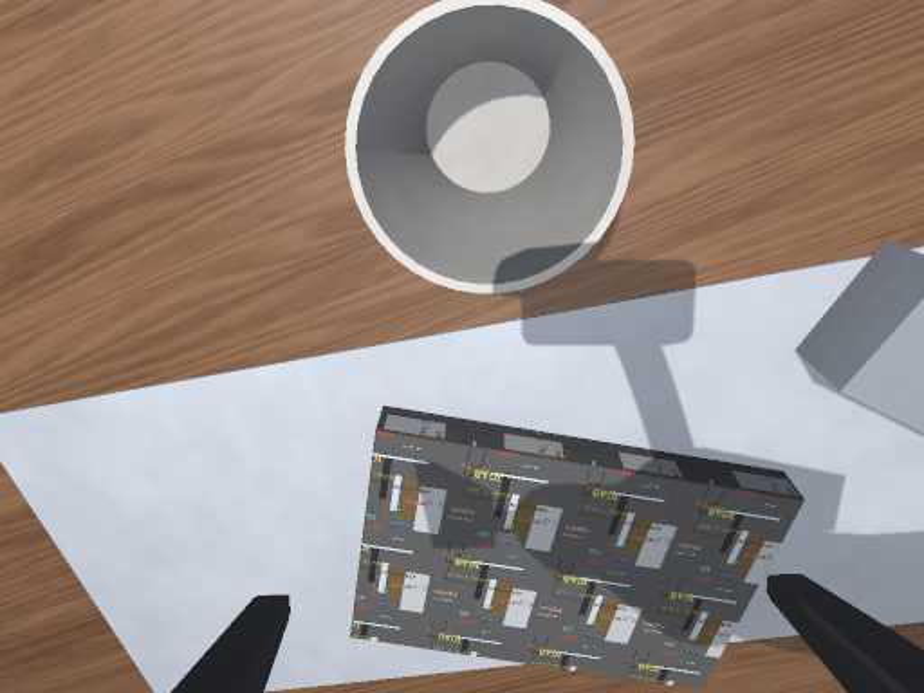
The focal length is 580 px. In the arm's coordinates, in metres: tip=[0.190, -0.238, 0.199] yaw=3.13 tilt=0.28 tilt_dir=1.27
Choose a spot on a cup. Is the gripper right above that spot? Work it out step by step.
Cup: pixel (489, 143)
Going straight down, the gripper lands at: (508, 316)
Gap right in the image ≈ -0.010 m
Gap up in the image ≈ 0.079 m
Image right, in the arm's axes = (cos(yaw), sin(yaw)) = (cos(3.13), sin(3.13)) = (-1.000, 0.012)
Image up, in the arm's axes = (-sin(yaw), cos(yaw)) = (-0.012, -1.000)
Move = gap right * image right + gap up * image up = -0.010 * (-1.000, 0.012) + 0.079 * (-0.012, -1.000) = (0.009, -0.079) m
Target = tip + move = (0.190, -0.238) + (0.009, -0.079) = (0.199, -0.317) m
Distance to move = sqrt(0.009^2 + (-0.079)^2) = 0.080 m
Lined up (within 0.02 m)? 0.080 >= 0.02, so no
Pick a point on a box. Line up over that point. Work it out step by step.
Box: pixel (562, 547)
Going straight down, the gripper lands at: (508, 316)
Gap right in the image ≈ 0.031 m
Gap up in the image ≈ -0.121 m
Image right, in the arm's axes = (cos(yaw), sin(yaw)) = (cos(3.13), sin(3.13)) = (-1.000, 0.012)
Image up, in the arm's axes = (-sin(yaw), cos(yaw)) = (-0.012, -1.000)
Move = gap right * image right + gap up * image up = 0.031 * (-1.000, 0.012) + (-0.121) * (-0.012, -1.000) = (-0.030, 0.121) m
Target = tip + move = (0.190, -0.238) + (-0.030, 0.121) = (0.160, -0.117) m
Distance to move = sqrt((-0.030)^2 + 0.121^2) = 0.125 m
Already lined up (within 0.02 m)? 0.125 >= 0.02, so no
